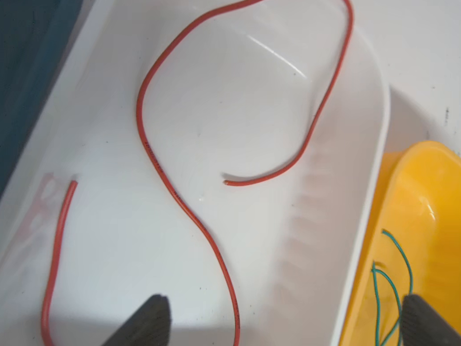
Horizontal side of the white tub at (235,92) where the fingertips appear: right
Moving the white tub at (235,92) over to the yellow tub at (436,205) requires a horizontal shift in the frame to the right.
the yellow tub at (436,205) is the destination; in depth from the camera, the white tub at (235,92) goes farther
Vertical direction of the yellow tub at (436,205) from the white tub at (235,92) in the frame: down
